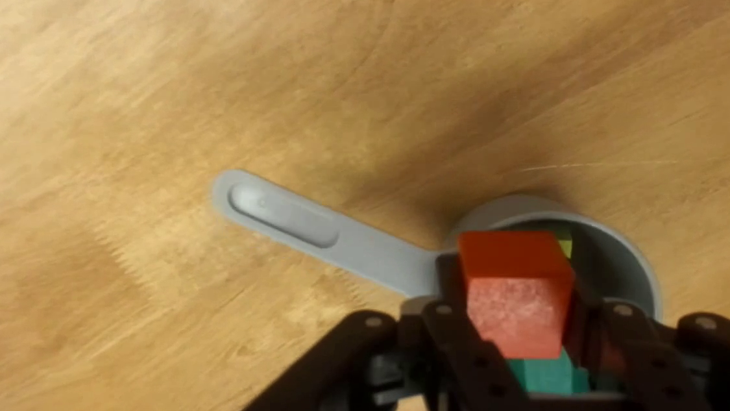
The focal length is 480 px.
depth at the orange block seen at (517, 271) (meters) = 0.144
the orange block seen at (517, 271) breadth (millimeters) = 31
